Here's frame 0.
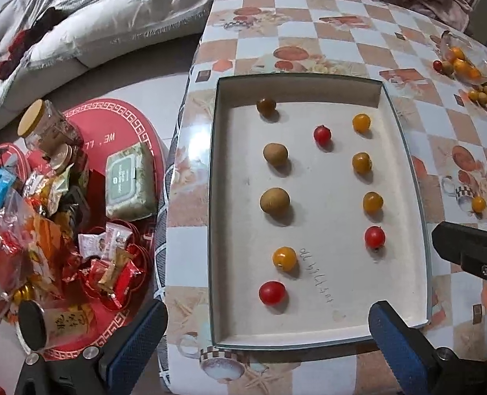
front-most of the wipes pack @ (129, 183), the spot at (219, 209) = the spot at (219, 209)
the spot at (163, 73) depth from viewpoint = 110.7cm
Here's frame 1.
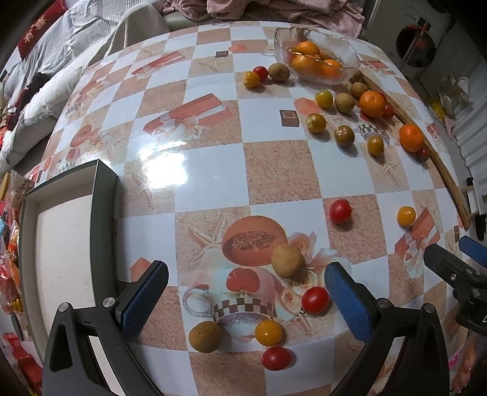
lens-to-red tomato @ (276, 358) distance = 10.9cm
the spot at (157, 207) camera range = 16.0cm
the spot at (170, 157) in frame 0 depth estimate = 29.2cm
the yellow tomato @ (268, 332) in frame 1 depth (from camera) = 11.7cm
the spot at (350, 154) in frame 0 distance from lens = 25.4cm
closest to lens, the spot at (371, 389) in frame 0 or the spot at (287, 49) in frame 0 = the spot at (371, 389) in frame 0
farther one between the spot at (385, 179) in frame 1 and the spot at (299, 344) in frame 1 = the spot at (385, 179) in frame 1
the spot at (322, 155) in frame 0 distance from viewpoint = 25.7cm
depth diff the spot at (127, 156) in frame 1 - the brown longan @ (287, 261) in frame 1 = 4.9cm
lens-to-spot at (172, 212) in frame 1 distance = 15.9cm
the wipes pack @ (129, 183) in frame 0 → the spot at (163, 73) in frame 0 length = 94.2cm
